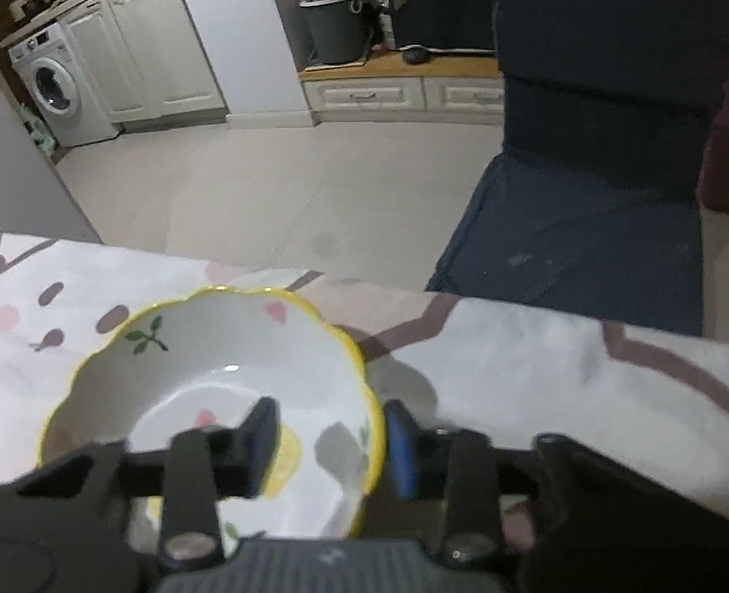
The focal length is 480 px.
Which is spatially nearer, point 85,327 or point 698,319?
point 85,327

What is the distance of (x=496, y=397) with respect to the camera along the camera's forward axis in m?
0.193

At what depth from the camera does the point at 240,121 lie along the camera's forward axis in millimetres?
2074

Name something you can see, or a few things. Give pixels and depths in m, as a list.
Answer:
- bowl [228, 377]: 0.206 m
- dark blue chair [586, 90]: 0.654 m

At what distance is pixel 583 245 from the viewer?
68.3 centimetres

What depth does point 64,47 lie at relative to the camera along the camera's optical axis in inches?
77.27

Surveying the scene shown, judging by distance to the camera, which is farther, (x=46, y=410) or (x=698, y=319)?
(x=698, y=319)

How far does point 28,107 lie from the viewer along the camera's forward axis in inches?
91.95

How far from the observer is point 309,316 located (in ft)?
0.586

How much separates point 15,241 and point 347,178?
133.9cm

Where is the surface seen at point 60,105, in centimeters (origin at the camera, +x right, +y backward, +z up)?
(-182.8, -229.0, 118.1)

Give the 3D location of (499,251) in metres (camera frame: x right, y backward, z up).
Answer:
(0.207, -0.704, 0.068)

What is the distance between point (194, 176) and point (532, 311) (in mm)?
1921

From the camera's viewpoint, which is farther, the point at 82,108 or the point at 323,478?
the point at 82,108

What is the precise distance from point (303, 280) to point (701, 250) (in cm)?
69.3

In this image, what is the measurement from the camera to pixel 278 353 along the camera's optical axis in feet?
0.639

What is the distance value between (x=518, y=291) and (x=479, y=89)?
122.3 centimetres

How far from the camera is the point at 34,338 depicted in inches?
10.95
